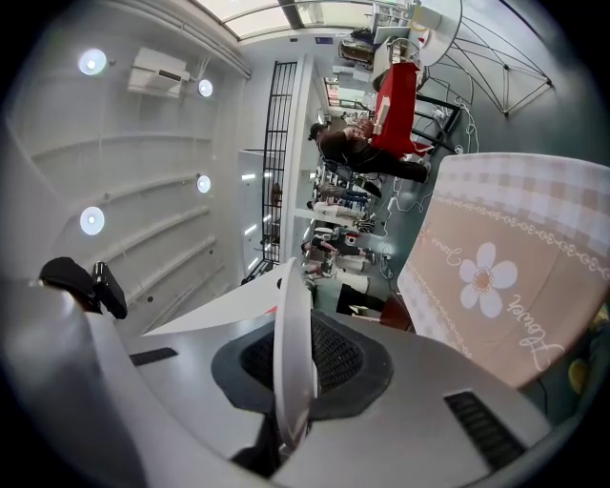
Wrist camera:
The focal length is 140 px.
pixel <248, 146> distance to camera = 456.9 cm
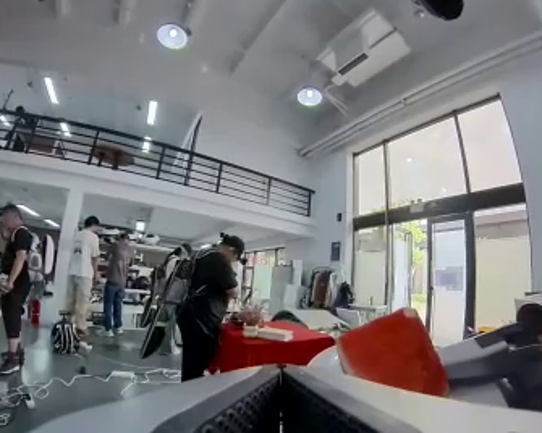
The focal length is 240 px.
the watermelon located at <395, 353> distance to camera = 13.4 cm
